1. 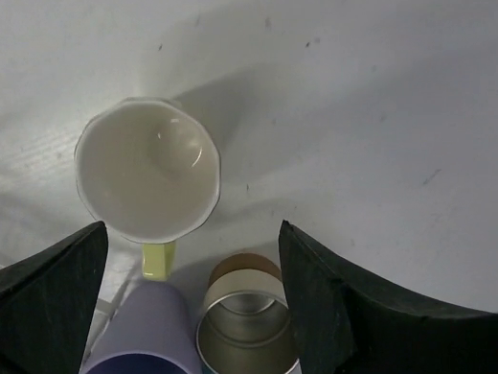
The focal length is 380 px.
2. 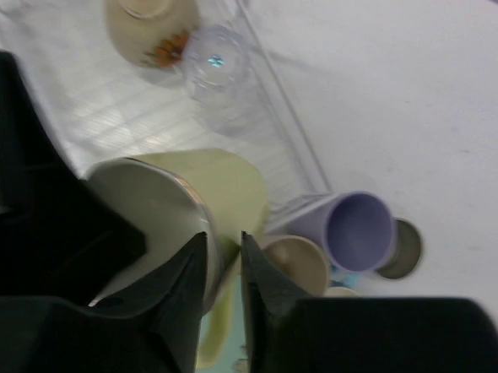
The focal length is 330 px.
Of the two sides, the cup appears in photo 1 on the left.
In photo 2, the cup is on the right.
